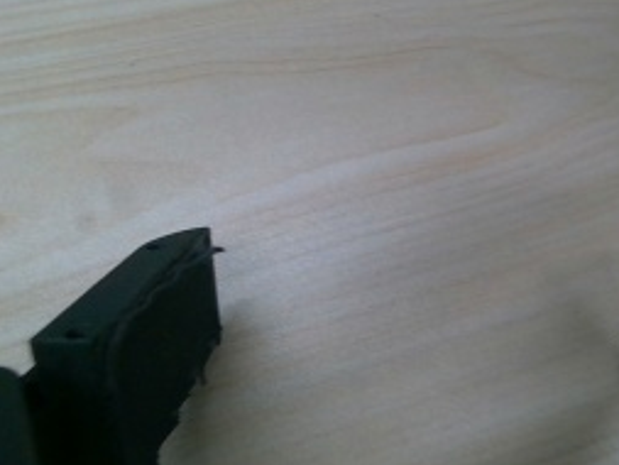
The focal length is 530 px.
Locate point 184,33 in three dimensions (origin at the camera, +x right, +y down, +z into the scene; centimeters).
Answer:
(-3.2, -5.3, 14.7)

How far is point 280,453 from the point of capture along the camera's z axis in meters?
0.096

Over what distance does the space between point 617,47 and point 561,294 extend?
0.258 ft

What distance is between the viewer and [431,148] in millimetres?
124

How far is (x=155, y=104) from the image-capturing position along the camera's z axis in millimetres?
136

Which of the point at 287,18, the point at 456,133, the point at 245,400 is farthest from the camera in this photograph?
the point at 287,18

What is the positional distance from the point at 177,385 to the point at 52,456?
17mm

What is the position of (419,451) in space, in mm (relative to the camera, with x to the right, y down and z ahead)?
(20, 40, 94)

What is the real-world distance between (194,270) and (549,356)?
6.9cm

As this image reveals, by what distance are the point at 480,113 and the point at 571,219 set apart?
0.035 meters

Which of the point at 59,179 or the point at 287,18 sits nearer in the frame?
the point at 59,179

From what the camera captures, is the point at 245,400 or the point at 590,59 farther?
the point at 590,59

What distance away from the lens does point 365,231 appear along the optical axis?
115mm

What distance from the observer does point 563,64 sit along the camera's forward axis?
5.28 inches

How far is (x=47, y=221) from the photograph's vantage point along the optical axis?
0.122 m

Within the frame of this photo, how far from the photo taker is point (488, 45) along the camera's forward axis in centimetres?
13.9

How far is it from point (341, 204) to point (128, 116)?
5.7 cm

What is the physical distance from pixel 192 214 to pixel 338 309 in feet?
0.128

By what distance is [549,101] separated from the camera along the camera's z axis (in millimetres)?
129

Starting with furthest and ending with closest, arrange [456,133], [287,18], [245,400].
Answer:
[287,18] > [456,133] > [245,400]

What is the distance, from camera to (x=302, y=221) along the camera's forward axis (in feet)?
0.386

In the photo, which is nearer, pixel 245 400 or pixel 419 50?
pixel 245 400

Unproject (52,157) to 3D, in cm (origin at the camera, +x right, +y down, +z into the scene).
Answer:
(-5.8, -1.7, 13.0)
